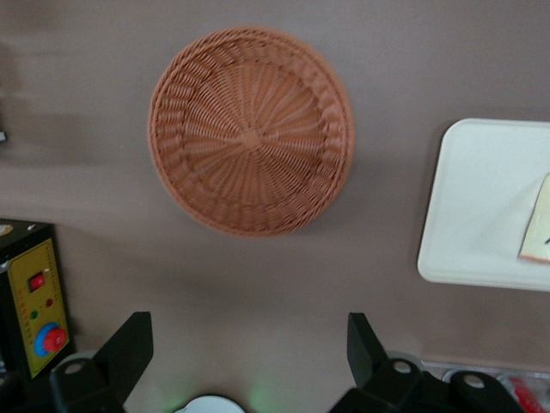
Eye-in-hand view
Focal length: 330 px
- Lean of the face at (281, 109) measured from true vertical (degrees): 89 deg
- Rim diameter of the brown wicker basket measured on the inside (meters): 0.28 meters
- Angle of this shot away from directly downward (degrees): 19 deg
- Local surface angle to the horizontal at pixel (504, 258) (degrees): 1 deg
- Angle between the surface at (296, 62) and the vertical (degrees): 30 deg
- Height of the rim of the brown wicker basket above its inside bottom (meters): 0.05 meters
